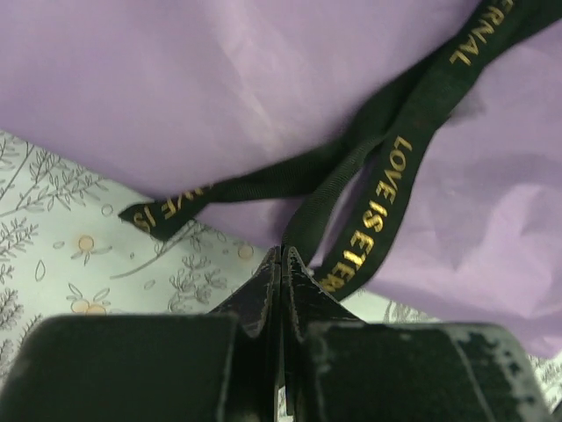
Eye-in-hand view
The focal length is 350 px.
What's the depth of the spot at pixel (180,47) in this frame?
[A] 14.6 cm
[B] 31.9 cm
A
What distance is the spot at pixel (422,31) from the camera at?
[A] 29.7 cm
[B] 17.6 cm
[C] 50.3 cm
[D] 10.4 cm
B
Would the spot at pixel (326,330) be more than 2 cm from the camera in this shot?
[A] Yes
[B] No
A
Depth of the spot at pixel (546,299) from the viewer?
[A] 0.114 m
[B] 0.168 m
B
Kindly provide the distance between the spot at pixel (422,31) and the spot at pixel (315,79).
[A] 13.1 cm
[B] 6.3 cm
B
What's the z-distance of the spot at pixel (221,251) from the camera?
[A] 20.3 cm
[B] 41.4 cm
A
